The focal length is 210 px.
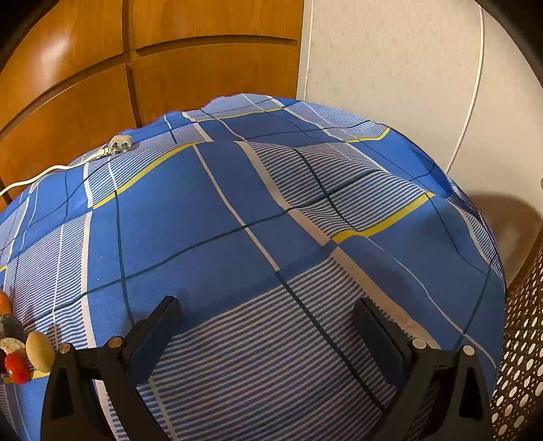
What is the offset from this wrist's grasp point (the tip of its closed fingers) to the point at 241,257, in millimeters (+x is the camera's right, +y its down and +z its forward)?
(-18, -23, 5)

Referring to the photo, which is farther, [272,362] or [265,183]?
[265,183]

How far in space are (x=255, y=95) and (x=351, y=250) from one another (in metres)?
0.412

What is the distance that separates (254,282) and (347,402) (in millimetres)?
89

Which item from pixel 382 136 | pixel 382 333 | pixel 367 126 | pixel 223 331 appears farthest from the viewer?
pixel 367 126

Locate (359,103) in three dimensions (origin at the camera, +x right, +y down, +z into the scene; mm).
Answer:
(195, -283, 345)

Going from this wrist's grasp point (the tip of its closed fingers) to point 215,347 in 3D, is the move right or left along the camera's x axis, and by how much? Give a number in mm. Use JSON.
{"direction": "left", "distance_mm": 28}

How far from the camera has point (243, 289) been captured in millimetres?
120

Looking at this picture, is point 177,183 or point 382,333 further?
point 177,183

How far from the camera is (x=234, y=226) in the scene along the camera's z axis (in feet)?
0.502

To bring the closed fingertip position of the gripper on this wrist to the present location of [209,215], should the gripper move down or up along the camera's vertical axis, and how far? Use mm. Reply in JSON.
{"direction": "up", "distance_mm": 53}

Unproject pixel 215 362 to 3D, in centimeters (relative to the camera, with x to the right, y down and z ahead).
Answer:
(-2.6, 6.4, 9.0)

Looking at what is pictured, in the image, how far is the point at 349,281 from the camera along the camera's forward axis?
4.57 inches

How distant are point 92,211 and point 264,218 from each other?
18.1cm

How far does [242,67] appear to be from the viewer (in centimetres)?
34.6

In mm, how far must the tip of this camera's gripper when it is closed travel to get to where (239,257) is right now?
31

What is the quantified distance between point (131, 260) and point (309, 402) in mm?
144

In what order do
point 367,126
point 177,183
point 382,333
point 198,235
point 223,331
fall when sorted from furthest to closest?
point 367,126 > point 177,183 > point 198,235 > point 223,331 > point 382,333

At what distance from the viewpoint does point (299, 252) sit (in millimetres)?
136

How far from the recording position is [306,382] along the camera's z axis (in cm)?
8.4

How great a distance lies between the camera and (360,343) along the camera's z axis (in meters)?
0.096

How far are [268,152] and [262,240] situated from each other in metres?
0.085

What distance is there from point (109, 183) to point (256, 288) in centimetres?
19.6

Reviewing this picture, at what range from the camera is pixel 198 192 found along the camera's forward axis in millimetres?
171

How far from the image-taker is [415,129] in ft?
0.890

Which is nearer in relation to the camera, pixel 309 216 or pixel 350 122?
pixel 309 216

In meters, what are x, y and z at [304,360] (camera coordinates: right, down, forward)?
(0.019, 0.063, 0.092)
